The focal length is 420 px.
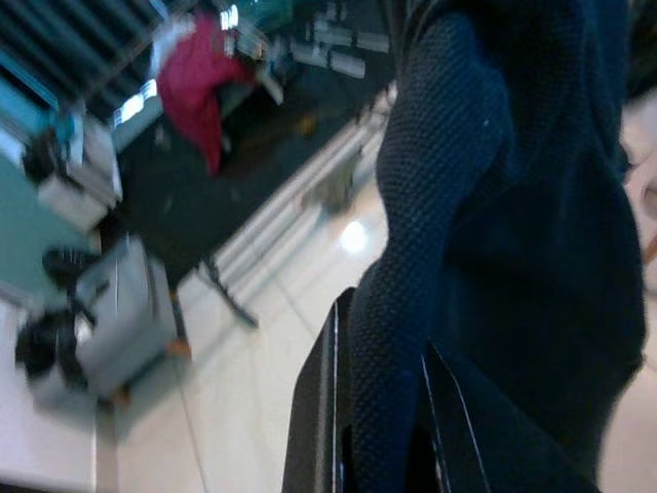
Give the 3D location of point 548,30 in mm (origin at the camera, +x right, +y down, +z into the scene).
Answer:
(39, -39, 76)

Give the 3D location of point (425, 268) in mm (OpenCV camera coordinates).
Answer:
(14, 4, 65)

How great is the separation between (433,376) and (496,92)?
49 mm

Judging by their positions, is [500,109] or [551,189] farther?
[551,189]

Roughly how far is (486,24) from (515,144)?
23 millimetres

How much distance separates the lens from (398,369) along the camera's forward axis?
6.3 cm

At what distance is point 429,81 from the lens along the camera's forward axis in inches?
2.73

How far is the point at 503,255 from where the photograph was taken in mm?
110

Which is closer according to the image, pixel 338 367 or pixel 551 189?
pixel 338 367

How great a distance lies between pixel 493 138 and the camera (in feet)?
0.243

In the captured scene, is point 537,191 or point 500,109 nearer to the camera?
point 500,109

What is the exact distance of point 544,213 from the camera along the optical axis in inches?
4.23

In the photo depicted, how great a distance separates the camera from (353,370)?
0.066 metres

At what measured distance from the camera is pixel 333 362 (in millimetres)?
72

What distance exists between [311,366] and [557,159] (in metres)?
0.072

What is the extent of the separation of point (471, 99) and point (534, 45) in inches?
0.90

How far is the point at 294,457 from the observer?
6.4 cm

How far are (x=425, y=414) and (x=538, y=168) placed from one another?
63 mm

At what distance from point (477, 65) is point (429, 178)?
21 mm

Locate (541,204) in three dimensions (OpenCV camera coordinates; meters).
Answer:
(0.052, -0.010, 0.105)

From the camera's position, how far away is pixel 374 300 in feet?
0.216
